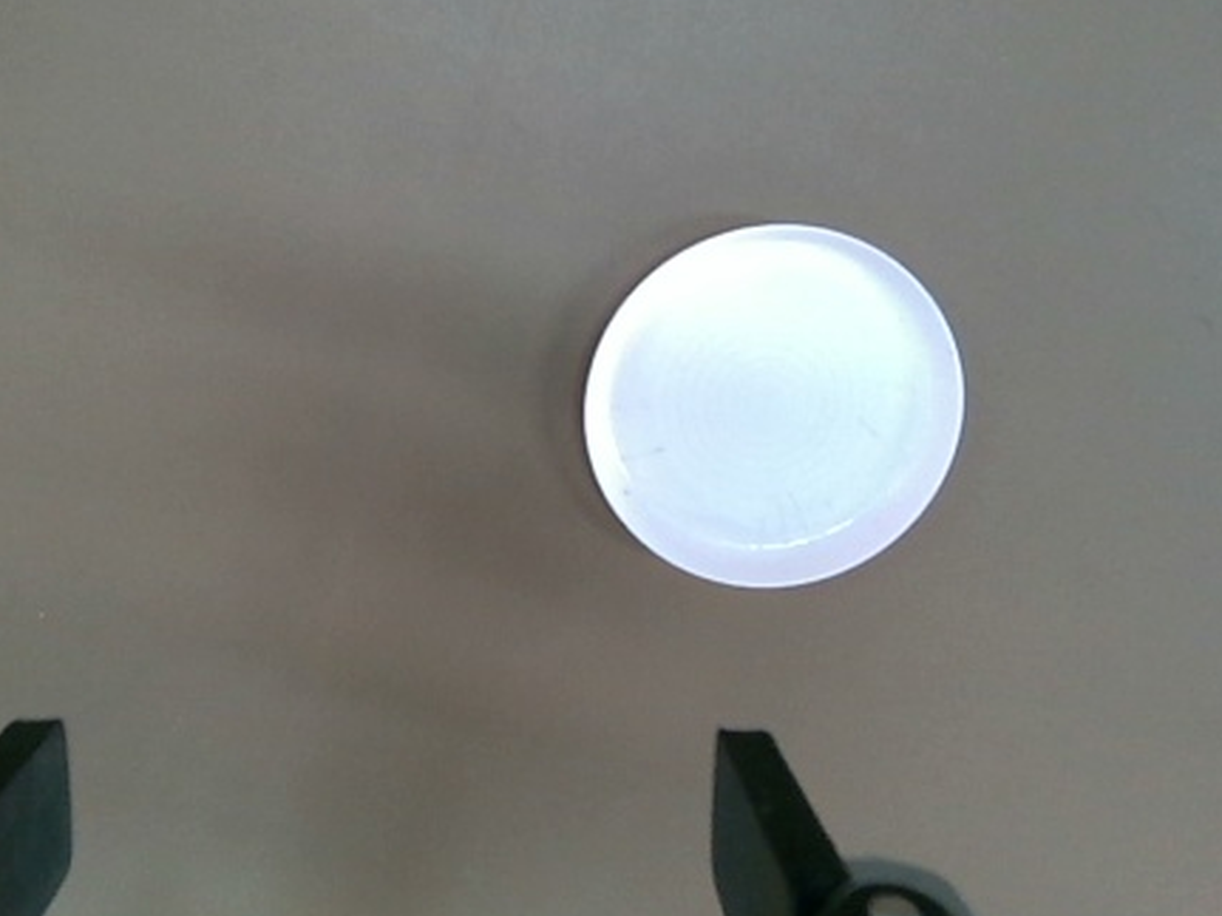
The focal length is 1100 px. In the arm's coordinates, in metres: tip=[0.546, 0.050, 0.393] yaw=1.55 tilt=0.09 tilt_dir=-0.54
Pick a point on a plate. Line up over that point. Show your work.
Plate: pixel (775, 404)
Spot straight below the gripper: (480, 321)
Offset right in the picture ~ 0.148 m
Offset up in the picture ~ -0.043 m
Picture right, in the arm's axes = (cos(yaw), sin(yaw)) = (cos(1.55), sin(1.55)) = (0.021, 1.000)
Picture up, in the arm's axes = (-sin(yaw), cos(yaw)) = (-1.000, 0.021)
Move = offset right * picture right + offset up * picture up = 0.148 * (0.021, 1.000) + (-0.043) * (-1.000, 0.021) = (0.046, 0.147) m
Target = tip + move = (0.546, 0.050) + (0.046, 0.147) = (0.592, 0.197) m
Distance to move = sqrt(0.046**2 + 0.147**2) = 0.154 m
Lined up before moving (within 0.02 m)? 0.154 >= 0.02, so no
